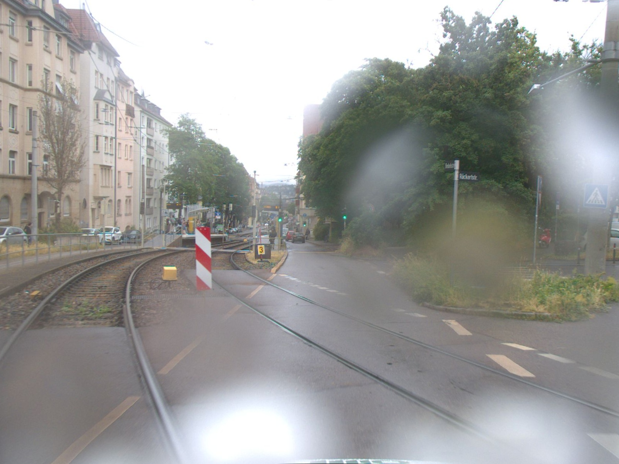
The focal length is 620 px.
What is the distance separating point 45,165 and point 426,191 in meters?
31.4

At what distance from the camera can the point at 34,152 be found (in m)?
44.7

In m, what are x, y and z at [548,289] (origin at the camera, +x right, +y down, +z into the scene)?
(4.80, 1.11, 12.44)

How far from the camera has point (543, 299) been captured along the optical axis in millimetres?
12173

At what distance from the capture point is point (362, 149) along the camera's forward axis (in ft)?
164

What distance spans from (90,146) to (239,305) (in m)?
59.5

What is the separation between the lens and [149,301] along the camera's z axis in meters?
12.4

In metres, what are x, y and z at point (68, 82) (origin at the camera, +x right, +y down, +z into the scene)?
(-21.28, -12.61, 55.70)

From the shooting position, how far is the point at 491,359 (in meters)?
7.25

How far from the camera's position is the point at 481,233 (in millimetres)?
31517

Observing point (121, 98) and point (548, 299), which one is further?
point (121, 98)

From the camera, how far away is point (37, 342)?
24.2 feet

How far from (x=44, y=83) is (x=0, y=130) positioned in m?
6.65

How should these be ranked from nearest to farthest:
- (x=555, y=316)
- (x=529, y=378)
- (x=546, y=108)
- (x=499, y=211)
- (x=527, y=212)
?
(x=529, y=378)
(x=555, y=316)
(x=546, y=108)
(x=499, y=211)
(x=527, y=212)

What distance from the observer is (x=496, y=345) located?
821 centimetres

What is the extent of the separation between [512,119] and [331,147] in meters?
26.8

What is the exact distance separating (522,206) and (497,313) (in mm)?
29054

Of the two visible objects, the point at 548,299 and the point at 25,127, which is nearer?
the point at 548,299

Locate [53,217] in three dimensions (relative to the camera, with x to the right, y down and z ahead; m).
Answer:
(-20.28, -1.09, 50.22)

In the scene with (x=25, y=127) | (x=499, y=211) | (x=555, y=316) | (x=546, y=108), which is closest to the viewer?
(x=555, y=316)

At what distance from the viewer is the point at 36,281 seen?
1520 cm

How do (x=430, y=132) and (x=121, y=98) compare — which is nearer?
(x=430, y=132)

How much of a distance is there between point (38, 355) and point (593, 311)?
9919mm
